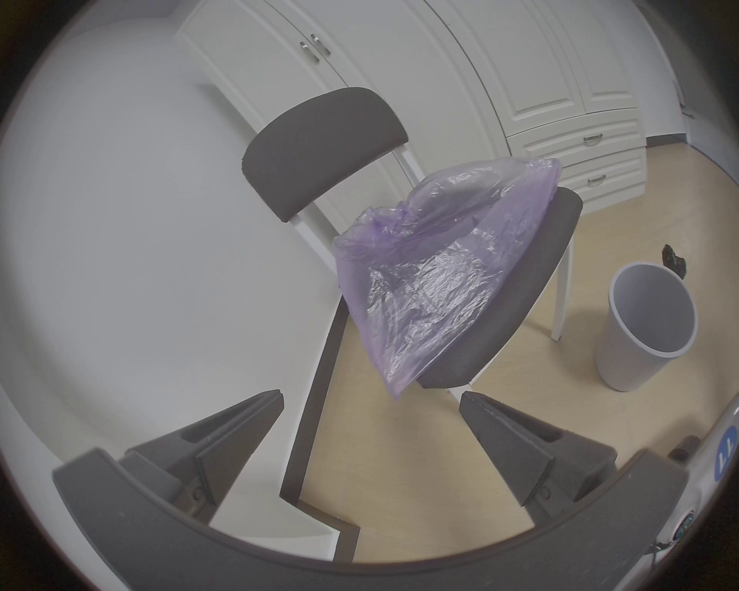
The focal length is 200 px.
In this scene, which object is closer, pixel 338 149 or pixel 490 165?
pixel 490 165

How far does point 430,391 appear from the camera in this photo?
57.4 centimetres

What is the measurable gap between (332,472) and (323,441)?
13.2cm

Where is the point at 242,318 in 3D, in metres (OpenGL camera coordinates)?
(-0.440, -0.076, -0.618)

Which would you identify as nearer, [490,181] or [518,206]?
[518,206]

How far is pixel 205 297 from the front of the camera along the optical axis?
526mm

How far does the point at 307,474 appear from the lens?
22.35 inches

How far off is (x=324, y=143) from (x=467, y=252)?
1.264 feet

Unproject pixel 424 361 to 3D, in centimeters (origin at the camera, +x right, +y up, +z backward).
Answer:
(5.0, -6.0, -17.4)

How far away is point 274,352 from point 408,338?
2.154 ft

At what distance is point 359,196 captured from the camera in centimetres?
77.0

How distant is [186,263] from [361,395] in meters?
0.769

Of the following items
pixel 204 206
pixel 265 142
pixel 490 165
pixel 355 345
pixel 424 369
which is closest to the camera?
pixel 424 369

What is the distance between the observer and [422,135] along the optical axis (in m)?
0.564

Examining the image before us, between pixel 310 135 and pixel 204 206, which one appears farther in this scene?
pixel 204 206

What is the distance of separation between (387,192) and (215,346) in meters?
0.821

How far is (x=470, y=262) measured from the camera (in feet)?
0.595

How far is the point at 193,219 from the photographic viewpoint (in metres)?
0.531

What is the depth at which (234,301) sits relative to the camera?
61.1 centimetres

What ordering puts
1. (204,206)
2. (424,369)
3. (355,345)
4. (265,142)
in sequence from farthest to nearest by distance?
(355,345), (204,206), (265,142), (424,369)

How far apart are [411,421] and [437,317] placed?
0.520 metres

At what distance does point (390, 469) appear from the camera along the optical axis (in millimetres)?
466

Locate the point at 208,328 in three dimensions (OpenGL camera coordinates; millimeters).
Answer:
(-497, -99, -507)
